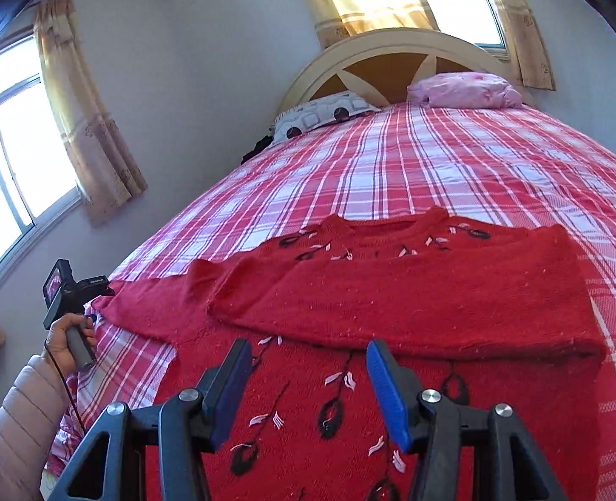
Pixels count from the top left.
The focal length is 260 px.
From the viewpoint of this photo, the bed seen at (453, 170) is 0.40 m away.
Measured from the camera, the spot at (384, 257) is 0.27 m away.
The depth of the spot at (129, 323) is 0.34 m.
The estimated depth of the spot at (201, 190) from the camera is 1.80 m.
